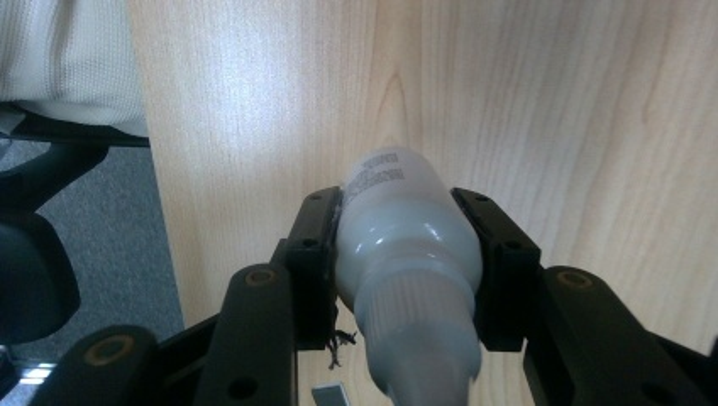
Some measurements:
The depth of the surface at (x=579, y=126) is 7.3 in.
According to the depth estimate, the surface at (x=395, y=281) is 2.6 in from the camera.
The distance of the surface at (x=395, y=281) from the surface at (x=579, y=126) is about 6.6 in.
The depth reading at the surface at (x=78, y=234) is 34.7 in.
